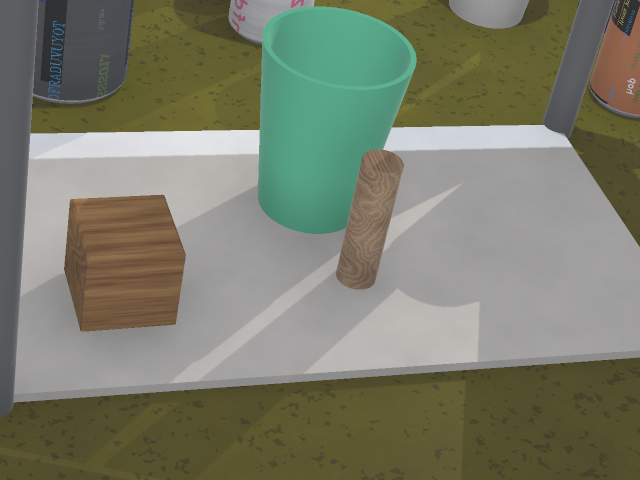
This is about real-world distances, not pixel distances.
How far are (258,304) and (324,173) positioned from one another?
7.8 cm

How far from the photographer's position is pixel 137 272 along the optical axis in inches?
28.12

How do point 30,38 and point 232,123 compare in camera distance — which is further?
point 232,123

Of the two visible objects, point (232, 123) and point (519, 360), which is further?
point (232, 123)

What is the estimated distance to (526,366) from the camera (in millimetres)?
773

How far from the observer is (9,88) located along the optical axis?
0.576 m

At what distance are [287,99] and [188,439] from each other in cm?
18.3

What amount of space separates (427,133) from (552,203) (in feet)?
0.295

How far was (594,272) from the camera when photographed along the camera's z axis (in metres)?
0.836

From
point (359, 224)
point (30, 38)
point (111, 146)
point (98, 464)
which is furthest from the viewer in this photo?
point (111, 146)

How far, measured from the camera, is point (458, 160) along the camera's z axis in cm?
90.1

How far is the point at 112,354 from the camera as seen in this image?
0.721 m

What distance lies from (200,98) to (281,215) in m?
0.132

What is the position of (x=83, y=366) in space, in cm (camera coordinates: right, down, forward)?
(-11.1, 5.9, 71.1)

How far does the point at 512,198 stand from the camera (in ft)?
2.885

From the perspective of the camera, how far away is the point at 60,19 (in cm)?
84.8

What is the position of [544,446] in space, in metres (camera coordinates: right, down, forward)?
(0.108, 0.099, 0.729)
